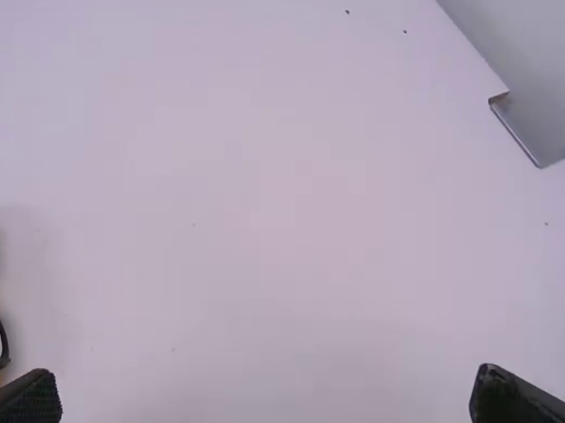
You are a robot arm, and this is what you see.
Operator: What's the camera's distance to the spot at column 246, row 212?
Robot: 24.4 cm
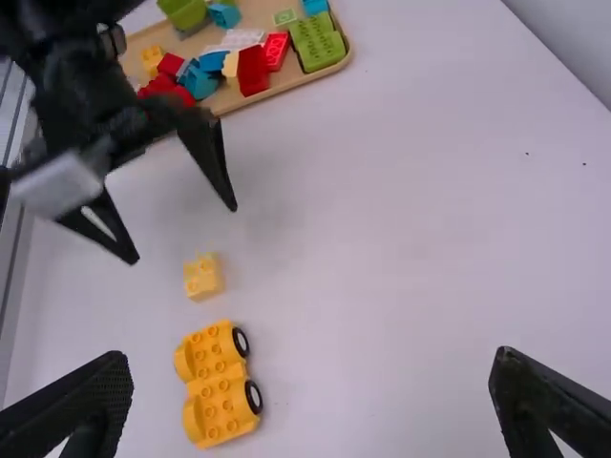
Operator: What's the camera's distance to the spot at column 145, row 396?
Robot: 34.5 cm
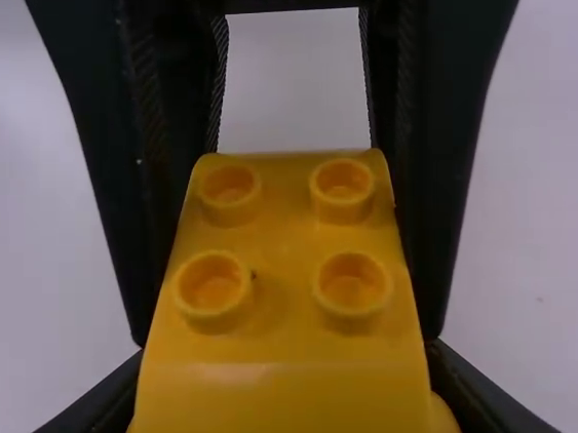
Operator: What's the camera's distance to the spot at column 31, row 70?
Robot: 20.1 cm
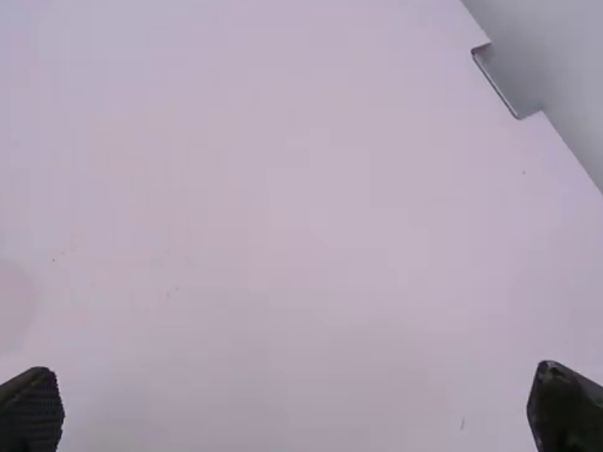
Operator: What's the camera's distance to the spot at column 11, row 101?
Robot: 23.3 cm
